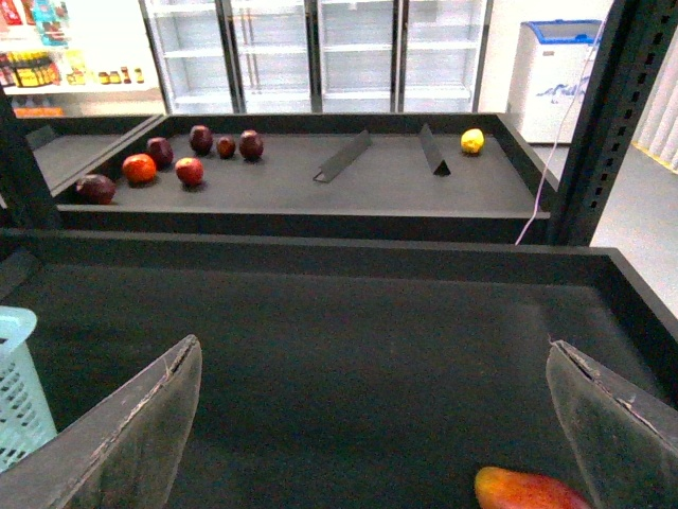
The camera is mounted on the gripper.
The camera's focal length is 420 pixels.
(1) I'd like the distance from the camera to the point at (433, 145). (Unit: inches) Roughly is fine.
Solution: Depth: 52 inches.
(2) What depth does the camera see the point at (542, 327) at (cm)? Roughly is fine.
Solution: 70 centimeters or so.
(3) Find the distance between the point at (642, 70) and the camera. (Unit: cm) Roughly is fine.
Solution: 61 centimeters or so.
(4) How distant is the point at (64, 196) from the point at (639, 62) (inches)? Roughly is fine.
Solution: I'd say 47 inches.
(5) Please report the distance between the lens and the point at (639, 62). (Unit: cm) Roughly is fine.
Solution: The camera is 60 centimeters from the point at (639, 62).
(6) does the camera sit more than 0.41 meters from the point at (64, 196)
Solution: yes
